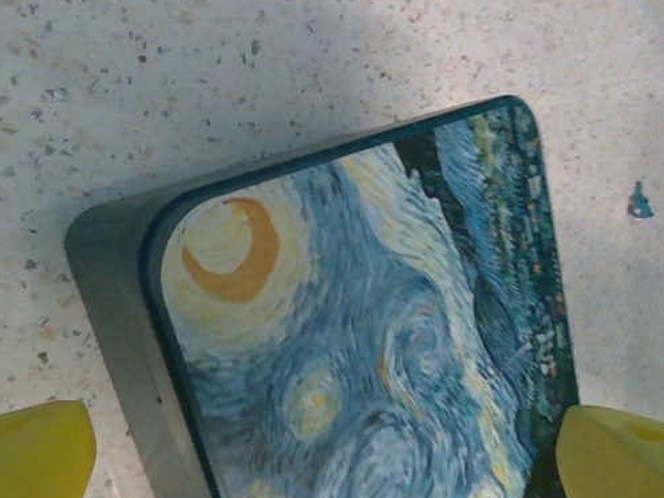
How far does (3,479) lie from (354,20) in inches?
7.61

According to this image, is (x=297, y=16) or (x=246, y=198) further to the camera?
(x=297, y=16)

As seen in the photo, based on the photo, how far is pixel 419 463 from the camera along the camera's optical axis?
0.432 feet

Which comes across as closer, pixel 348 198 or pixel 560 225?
pixel 348 198

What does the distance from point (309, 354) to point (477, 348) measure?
56 millimetres

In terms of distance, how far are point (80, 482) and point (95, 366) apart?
0.225 feet

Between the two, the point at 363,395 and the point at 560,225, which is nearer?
the point at 363,395

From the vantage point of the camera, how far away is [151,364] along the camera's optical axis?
0.103 metres

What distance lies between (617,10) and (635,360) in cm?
24.7

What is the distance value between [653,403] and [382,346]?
1.281 feet

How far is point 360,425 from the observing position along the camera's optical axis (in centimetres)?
11.9

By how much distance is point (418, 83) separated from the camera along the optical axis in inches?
9.16

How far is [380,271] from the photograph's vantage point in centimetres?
12.1

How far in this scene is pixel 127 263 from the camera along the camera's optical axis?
0.306 feet

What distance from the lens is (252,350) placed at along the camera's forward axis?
102 mm

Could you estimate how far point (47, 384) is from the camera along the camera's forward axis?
0.145m

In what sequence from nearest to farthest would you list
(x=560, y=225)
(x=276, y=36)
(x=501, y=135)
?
(x=501, y=135)
(x=276, y=36)
(x=560, y=225)

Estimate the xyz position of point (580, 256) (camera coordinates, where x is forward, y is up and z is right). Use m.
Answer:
(0.331, -0.005, 0.156)

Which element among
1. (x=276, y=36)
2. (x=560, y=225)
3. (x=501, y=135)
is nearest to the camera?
(x=501, y=135)

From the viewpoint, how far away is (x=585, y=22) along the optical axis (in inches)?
12.68

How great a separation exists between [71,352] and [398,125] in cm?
11.2

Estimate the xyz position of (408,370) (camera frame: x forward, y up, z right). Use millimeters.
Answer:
(128, -29, 19)

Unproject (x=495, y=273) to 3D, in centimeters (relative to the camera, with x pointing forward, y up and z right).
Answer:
(14.8, -0.7, 4.6)
